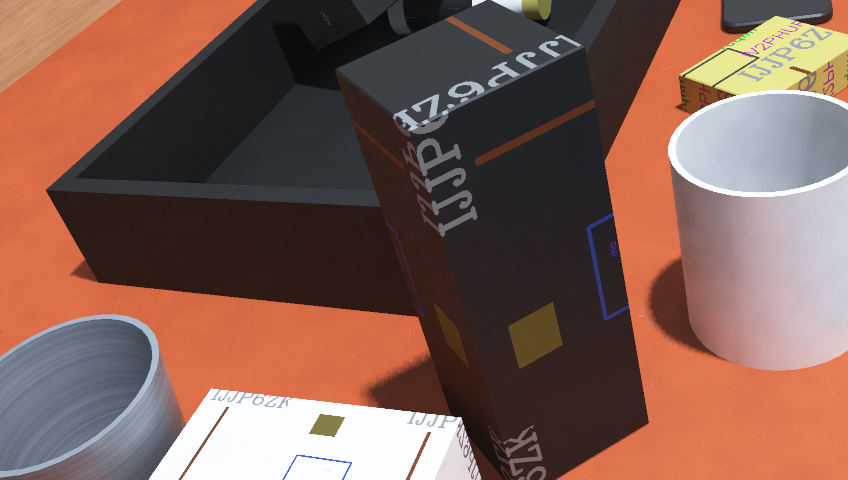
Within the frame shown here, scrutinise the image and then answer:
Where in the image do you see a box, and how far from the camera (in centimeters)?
(769, 64), 60.4 centimeters

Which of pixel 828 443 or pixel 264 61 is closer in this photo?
pixel 828 443

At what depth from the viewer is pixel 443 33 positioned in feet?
1.20

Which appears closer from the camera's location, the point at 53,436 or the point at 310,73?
the point at 53,436

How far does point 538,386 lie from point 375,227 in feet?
0.48

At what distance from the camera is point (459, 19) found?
0.37 meters

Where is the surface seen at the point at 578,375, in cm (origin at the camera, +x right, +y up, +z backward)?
(6.3, -5.6, -40.5)

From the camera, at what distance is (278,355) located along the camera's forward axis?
1.781ft

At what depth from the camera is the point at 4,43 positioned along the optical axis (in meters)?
0.97

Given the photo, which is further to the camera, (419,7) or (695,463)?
(419,7)

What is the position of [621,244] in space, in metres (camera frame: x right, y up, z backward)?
(0.109, -0.002, -0.545)

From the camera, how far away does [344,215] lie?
511 mm

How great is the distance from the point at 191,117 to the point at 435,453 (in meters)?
0.41

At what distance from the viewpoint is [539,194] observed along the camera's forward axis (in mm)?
352

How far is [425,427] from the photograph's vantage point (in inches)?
14.50

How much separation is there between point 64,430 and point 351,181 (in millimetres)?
272

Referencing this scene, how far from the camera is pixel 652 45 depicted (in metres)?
0.70

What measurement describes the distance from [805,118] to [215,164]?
16.85 inches
